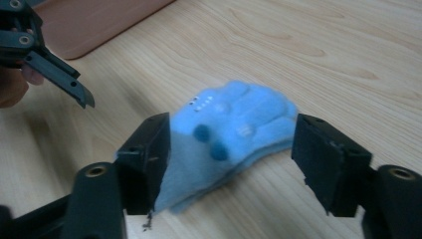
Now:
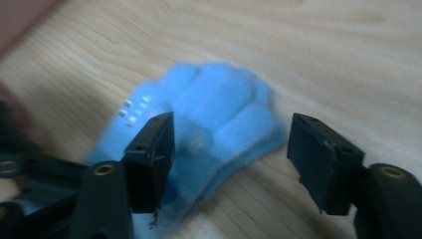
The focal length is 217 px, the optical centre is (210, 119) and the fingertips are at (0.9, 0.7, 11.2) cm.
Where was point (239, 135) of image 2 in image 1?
[273, 133]
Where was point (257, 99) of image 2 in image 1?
[288, 113]
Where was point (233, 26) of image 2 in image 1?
[273, 63]
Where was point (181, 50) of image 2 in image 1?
[234, 71]
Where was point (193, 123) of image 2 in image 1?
[244, 119]
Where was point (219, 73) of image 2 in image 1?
[264, 91]
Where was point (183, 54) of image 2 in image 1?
[235, 74]
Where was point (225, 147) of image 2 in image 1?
[263, 138]
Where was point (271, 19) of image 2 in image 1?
[300, 63]
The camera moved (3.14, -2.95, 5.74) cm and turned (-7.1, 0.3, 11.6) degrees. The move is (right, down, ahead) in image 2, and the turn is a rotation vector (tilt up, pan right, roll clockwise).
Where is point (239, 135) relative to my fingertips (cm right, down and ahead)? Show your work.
Same point in image 1: (273, 133)
Lens distortion: small
Without the rotation = (273, 133) rotated by (7.1, -0.3, -11.6) degrees = (271, 93)
Parallax in y = 93 - 135 = -42 px
Pixels from centre = 93 - 119 = -26 px
Depth = (focal length * move down - pixels from centre * move ahead) / parallax = (217 * (-2.95) - (-26) * 5.74) / (-42) = (-640.15 - (-149.24)) / (-42) = -490.91 / (-42) = 11.7 cm
Right of the camera = (x - centre x) * depth / focal length = (239 - 210) * 11.7 / 217 = 1.6 cm
Down from the camera = (y - centre y) * depth / focal length = (135 - 119) * 11.7 / 217 = 0.9 cm
From the fingertips = (right, down, depth) - fingertips = (1.6, 0.9, 11.7) - (0.9, 0.7, 11.2) = (0.7, 0.2, 0.5) cm
Between the fingers? yes
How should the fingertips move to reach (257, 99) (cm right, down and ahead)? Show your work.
Same point in image 1: (288, 113)
Lens distortion: small
Without the rotation = (288, 113) rotated by (7.1, -0.3, -11.6) degrees = (282, 70)
Parallax in y = 70 - 99 = -29 px
Pixels from centre = 70 - 119 = -49 px
Depth = (focal length * move down - pixels from centre * move ahead) / parallax = (217 * (-2.95) - (-49) * 5.74) / (-29) = (-640.15 - (-281.26)) / (-29) = -358.89 / (-29) = 12.4 cm
Right of the camera = (x - centre x) * depth / focal length = (257 - 210) * 12.4 / 217 = 2.7 cm
Down from the camera = (y - centre y) * depth / focal length = (99 - 119) * 12.4 / 217 = -1.1 cm
From the fingertips = (right, down, depth) - fingertips = (2.7, -1.1, 12.4) - (0.9, 0.7, 11.2) = (1.8, -1.8, 1.2) cm
Between the fingers? no
